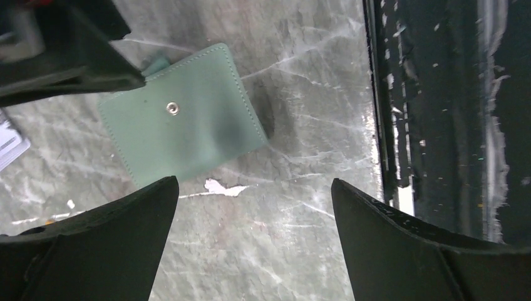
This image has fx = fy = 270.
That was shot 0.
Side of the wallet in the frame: left.
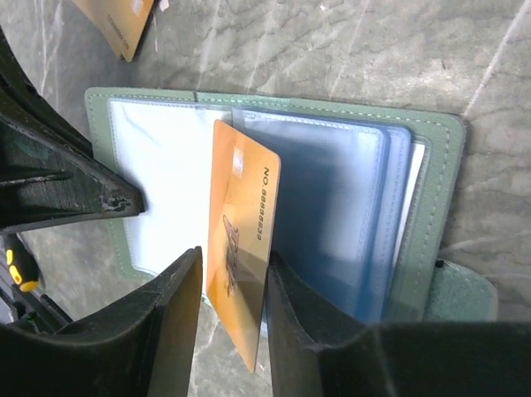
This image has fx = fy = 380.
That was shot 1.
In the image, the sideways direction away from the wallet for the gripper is right.
